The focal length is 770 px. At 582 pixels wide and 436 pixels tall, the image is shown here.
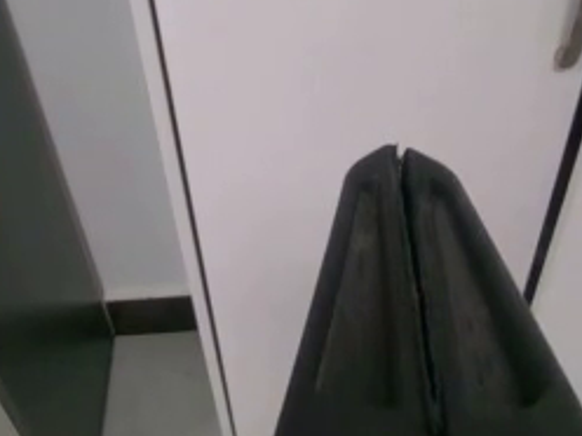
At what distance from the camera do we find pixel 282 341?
633 millimetres

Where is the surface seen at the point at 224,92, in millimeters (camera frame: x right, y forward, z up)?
(-39, 454, 74)

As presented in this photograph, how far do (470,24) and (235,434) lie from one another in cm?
48.0

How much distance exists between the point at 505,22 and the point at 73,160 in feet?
1.84

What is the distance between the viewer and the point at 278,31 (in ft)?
1.40

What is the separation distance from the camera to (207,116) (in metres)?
0.47

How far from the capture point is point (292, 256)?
22.08 inches

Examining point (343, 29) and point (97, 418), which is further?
point (97, 418)

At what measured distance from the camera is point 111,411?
0.98m

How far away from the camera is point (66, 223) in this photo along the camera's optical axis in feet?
2.87

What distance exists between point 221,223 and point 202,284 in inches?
2.68

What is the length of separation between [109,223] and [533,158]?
0.57 m

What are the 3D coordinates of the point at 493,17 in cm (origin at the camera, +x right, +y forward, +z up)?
(11.4, 42.6, 11.3)

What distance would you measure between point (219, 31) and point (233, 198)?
5.07 inches

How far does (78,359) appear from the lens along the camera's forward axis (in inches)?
35.19

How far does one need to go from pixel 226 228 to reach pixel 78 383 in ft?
1.44

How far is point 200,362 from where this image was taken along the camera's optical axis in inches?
40.44

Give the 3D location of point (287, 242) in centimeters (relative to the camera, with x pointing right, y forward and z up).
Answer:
(-0.3, 55.0, -1.8)

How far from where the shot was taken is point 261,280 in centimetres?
58.0
